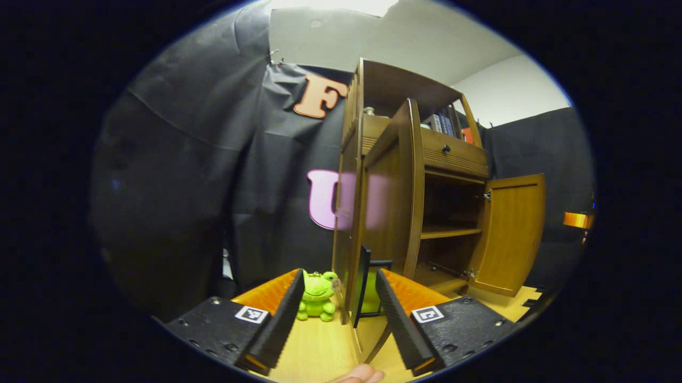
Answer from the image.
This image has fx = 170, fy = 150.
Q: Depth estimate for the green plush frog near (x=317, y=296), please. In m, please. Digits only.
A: 0.424
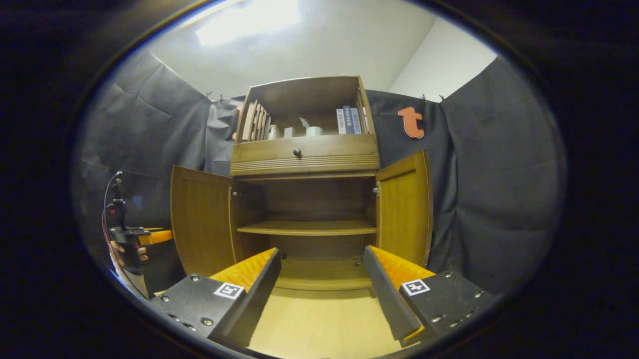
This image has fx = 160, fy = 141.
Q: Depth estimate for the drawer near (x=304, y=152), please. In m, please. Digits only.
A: 0.512
